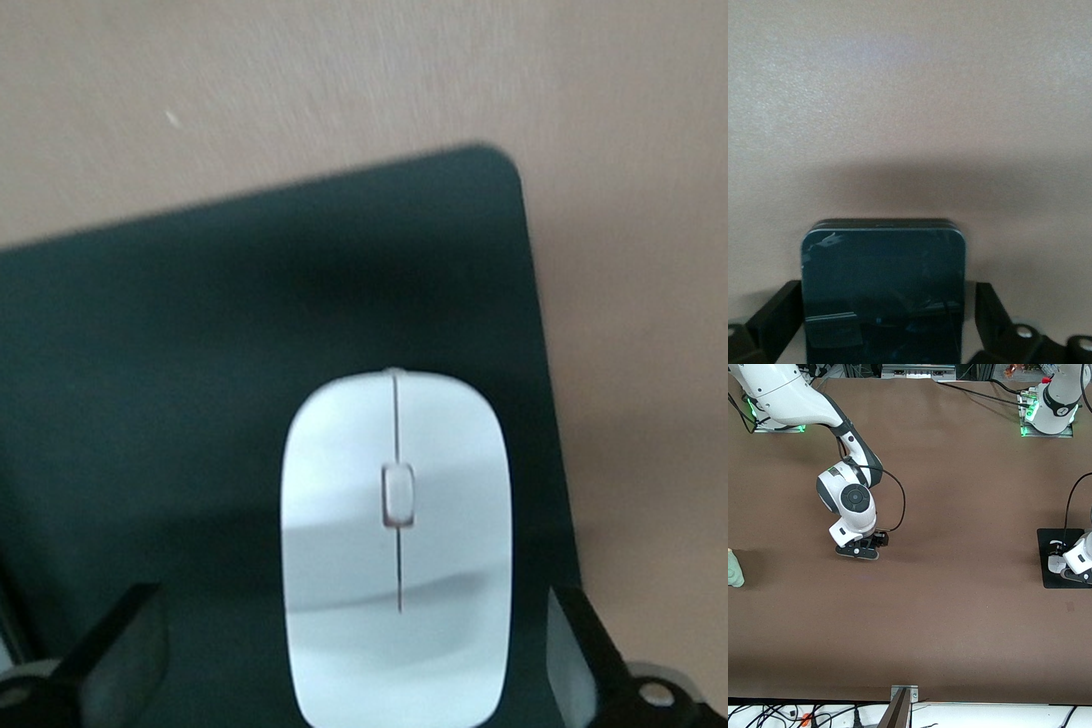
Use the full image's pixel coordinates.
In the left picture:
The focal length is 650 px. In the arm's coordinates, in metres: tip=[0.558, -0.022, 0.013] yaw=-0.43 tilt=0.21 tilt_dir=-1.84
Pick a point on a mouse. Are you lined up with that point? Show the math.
Mouse: pixel (396, 548)
Going straight down, the gripper lands at: (359, 596)
Offset right in the image: about 0.009 m
Offset up in the image: about 0.013 m
Image right, in the arm's axes = (cos(yaw), sin(yaw)) = (cos(-0.43), sin(-0.43)) = (0.909, -0.417)
Image up, in the arm's axes = (-sin(yaw), cos(yaw)) = (0.417, 0.909)
Move = offset right * image right + offset up * image up = 0.009 * (0.909, -0.417) + 0.013 * (0.417, 0.909) = (0.014, 0.008) m
New position = tip + move = (0.558, -0.022) + (0.014, 0.008) = (0.572, -0.014) m
Distance to move = sqrt(0.014^2 + 0.008^2) = 0.016 m
Lined up (within 0.02 m)? 0.016 < 0.02, so yes
